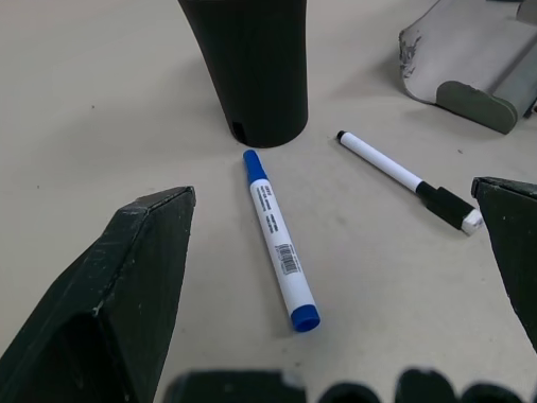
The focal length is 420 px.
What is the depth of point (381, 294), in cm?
18.8
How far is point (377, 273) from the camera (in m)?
0.196
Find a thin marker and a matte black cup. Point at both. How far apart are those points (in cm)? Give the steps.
Thin marker: at (439, 200), depth ~ 21.3 cm
Matte black cup: at (265, 37), depth ~ 21.3 cm
Difference across the image ~ 12.1 cm
Depth difference = 21.3 - 21.3 = 0.0 cm
Straight-line distance = sqrt(difference across the image**2 + depth difference**2) = sqrt(12.1**2 + 0.0**2) = 12.1 cm
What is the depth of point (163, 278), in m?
0.080
